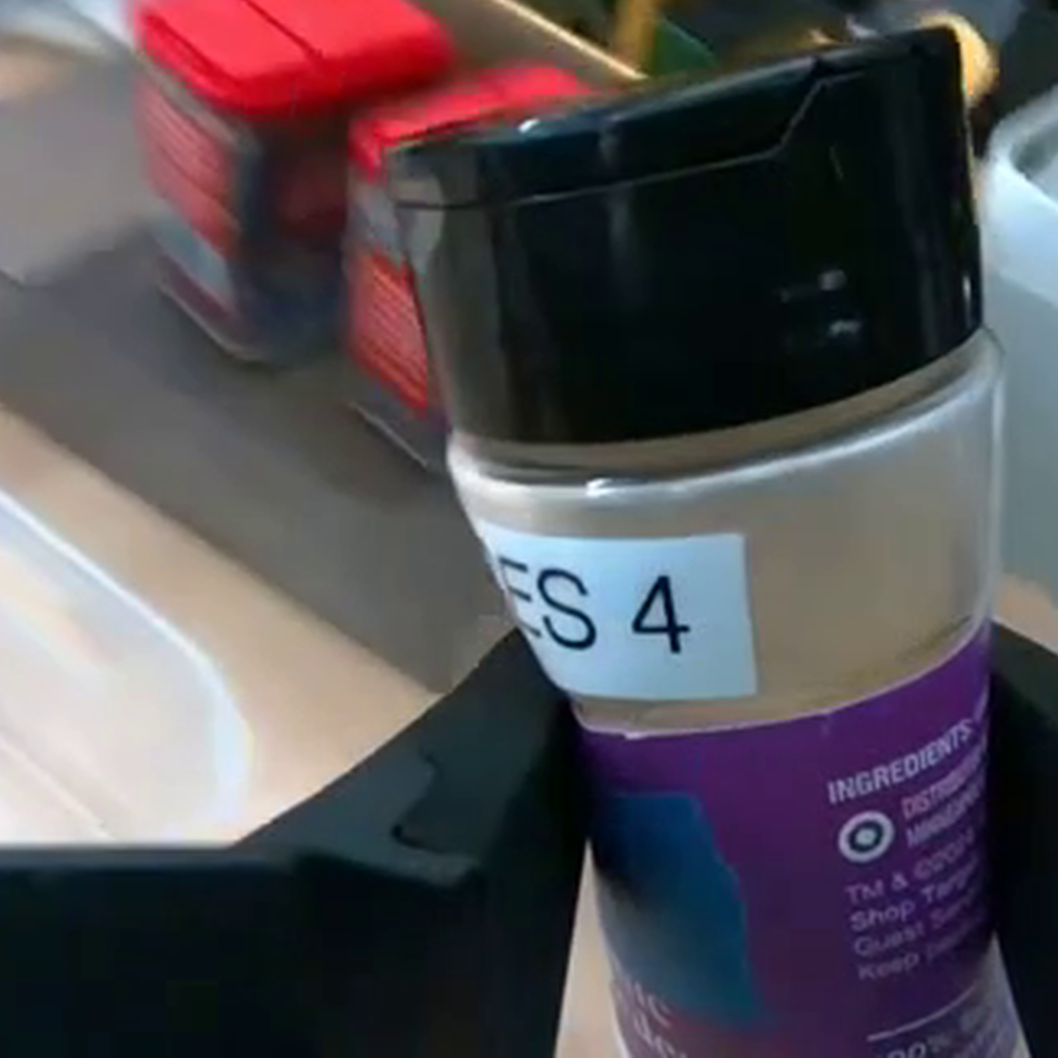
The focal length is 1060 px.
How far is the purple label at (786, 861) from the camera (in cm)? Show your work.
Actual span ≈ 3.0 cm
Opposite edges: (602, 874), (982, 849)
Apparent span = √((982 − 602)² + (874 − 849)²) = 381 px
Distance from the camera = focal length × actual span ÷ apparent span = 1060 × 3.0 ÷ 381 = 8.3 cm
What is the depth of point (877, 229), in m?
0.064
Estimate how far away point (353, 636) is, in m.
0.240
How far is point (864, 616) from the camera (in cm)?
7.0
